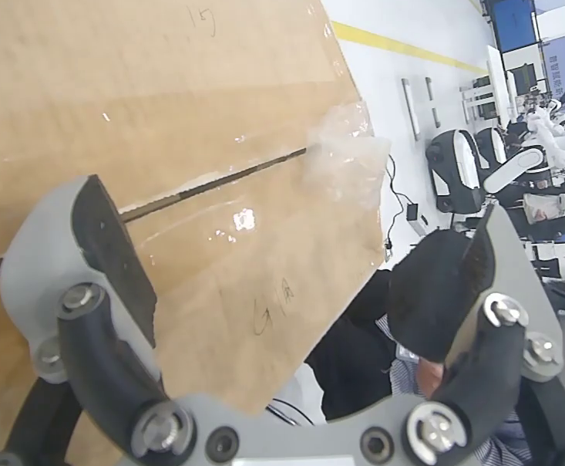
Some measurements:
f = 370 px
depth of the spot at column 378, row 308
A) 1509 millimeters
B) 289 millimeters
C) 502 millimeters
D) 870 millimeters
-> D) 870 millimeters
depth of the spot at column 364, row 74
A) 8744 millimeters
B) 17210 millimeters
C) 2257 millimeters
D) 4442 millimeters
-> C) 2257 millimeters
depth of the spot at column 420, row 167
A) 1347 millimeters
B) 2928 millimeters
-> B) 2928 millimeters
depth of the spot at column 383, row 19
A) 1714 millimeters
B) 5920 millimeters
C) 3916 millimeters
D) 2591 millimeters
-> D) 2591 millimeters
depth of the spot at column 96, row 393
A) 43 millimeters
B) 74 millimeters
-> B) 74 millimeters
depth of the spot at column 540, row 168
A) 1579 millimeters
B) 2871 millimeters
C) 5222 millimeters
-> B) 2871 millimeters
